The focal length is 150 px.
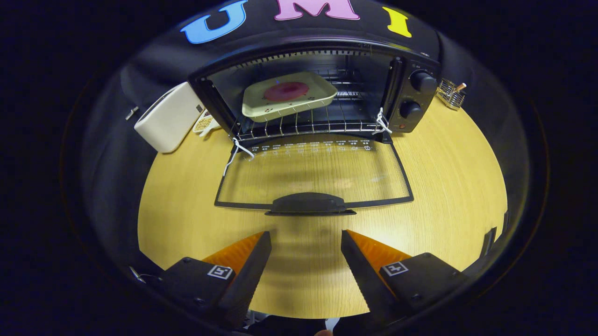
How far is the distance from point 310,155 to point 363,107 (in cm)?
16.3

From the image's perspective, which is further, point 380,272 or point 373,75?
point 373,75

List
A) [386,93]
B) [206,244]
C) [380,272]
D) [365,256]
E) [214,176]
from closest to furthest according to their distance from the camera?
[380,272], [365,256], [386,93], [206,244], [214,176]

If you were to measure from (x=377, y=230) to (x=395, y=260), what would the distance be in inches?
4.90

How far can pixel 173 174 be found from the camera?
0.980 ft

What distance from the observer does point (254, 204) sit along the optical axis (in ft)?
0.703

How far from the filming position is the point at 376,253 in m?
0.091

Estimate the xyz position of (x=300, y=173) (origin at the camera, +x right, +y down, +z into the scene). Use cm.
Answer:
(-0.5, 0.0, 24.7)

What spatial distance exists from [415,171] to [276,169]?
0.248 metres

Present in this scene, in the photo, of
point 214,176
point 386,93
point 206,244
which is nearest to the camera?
point 386,93

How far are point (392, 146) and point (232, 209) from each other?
0.314 meters

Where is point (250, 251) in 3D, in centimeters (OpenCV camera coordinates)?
(-4.3, 7.2, 10.3)

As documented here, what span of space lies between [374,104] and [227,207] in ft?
1.066

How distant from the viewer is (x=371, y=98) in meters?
0.227

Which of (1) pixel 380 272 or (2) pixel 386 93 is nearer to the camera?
(1) pixel 380 272

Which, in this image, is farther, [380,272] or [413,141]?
[413,141]

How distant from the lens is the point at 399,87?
14.7 cm

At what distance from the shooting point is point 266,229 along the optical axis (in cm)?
21.3

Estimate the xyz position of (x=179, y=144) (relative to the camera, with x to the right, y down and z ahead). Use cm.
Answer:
(-36.7, -9.9, 33.4)

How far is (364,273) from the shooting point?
7.3 centimetres

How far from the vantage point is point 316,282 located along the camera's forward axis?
16.3 cm

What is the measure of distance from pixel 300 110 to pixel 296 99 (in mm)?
26

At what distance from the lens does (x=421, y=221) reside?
0.179 meters
